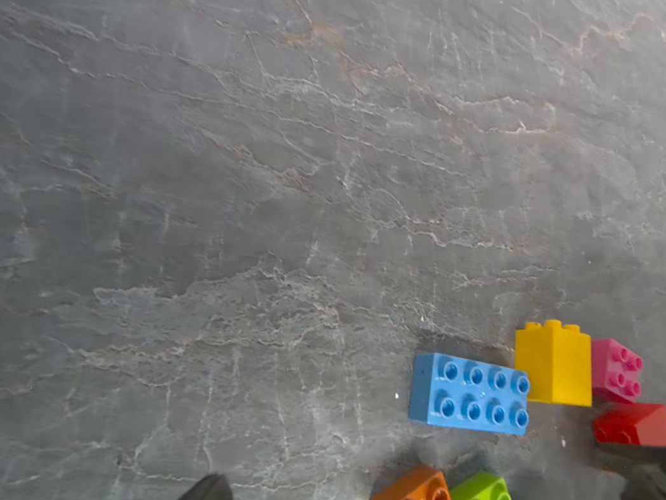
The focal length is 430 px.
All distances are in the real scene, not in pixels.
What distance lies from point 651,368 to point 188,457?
31.8 centimetres

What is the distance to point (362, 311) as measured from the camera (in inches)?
8.60

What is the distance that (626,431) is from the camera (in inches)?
9.18

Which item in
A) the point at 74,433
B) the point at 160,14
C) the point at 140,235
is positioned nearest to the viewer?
the point at 74,433

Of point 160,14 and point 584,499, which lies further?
point 584,499

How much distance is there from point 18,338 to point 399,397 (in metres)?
0.152

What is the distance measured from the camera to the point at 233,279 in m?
0.202

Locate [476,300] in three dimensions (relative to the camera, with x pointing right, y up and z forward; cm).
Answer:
(8.6, -2.8, 24.4)

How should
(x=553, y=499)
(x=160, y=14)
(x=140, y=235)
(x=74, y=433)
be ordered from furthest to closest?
(x=553, y=499)
(x=160, y=14)
(x=140, y=235)
(x=74, y=433)

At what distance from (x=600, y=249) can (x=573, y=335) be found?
0.106m

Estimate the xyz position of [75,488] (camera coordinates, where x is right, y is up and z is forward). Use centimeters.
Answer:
(-8.6, -7.8, 17.0)

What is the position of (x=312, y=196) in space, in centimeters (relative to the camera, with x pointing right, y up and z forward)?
(-0.8, 2.5, 22.2)

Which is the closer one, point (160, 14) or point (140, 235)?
point (140, 235)

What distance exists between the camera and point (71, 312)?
0.594 feet

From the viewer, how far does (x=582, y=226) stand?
29.1 centimetres

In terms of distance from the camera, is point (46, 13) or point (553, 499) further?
point (553, 499)

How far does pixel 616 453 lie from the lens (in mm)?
232

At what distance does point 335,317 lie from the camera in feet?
0.699

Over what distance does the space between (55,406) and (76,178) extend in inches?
3.11

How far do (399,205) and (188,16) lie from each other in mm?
131

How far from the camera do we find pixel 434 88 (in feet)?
0.869

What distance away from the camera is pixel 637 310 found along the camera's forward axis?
0.969 ft

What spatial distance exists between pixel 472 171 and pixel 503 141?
0.129 ft
